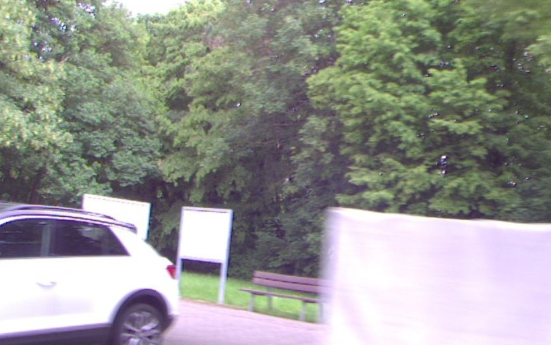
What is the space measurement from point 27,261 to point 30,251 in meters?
0.34

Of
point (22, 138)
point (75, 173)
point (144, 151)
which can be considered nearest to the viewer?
point (22, 138)

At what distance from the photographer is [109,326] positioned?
691 cm

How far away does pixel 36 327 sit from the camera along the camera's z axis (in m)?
6.26

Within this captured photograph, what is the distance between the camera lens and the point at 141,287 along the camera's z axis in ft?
23.8

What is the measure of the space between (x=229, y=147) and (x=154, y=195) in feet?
74.5

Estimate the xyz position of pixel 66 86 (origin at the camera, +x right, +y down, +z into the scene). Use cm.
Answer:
(-867, -332, 3015)

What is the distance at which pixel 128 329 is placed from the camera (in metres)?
7.14

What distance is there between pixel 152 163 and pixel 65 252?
26.0 m

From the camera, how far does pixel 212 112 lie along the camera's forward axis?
34255 millimetres

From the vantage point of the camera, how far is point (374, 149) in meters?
19.7

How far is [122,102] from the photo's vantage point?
1254 inches

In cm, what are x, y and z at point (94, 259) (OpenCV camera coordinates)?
(-179, 86, 685)

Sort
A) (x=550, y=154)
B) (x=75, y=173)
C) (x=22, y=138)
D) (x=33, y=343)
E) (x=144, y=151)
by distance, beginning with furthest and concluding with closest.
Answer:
(x=144, y=151), (x=75, y=173), (x=22, y=138), (x=550, y=154), (x=33, y=343)

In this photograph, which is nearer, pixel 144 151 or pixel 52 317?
pixel 52 317

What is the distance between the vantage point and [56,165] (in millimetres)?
31893

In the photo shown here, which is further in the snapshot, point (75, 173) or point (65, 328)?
point (75, 173)

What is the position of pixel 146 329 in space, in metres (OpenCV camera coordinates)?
(-1.40, 1.65, 7.35)

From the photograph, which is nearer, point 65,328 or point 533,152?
point 65,328

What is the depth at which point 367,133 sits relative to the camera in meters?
19.7

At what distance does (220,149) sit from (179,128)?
6.66 metres

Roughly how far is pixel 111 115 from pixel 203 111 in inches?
165

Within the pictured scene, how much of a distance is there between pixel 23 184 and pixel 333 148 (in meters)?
16.9
